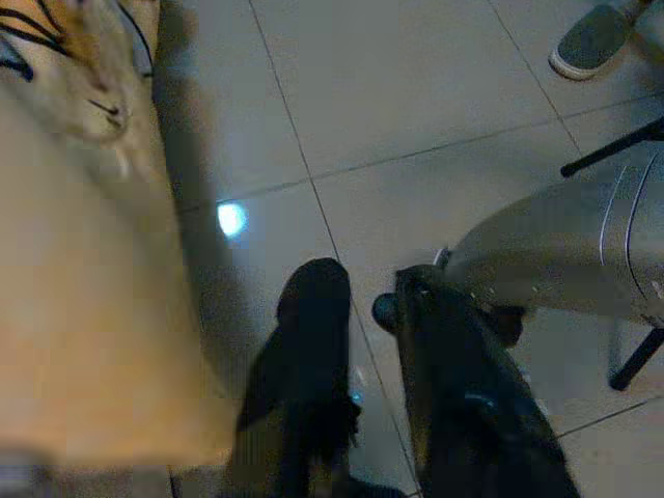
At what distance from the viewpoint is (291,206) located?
76.0 centimetres

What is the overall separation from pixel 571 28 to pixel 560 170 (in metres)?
0.378

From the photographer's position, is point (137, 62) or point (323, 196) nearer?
point (137, 62)

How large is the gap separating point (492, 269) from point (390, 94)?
0.610 m

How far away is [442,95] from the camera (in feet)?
2.865

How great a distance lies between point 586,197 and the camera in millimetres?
264

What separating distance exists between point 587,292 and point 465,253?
5.23 inches

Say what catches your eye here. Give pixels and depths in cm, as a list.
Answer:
- grey shoe [591,43]: 91.3 cm

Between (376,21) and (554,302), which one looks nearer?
(554,302)

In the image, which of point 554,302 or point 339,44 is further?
point 339,44

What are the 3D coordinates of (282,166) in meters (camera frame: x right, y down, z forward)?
(-0.098, -0.151, 0.784)

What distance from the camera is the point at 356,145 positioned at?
81.5 centimetres

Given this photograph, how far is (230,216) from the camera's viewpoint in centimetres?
74.1

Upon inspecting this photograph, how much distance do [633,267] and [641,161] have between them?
6.3 cm

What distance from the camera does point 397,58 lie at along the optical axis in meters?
0.894

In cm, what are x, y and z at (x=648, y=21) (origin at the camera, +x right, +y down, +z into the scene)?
(70.7, -51.3, 96.0)

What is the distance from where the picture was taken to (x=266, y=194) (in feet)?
2.505

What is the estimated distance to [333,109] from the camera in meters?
0.839
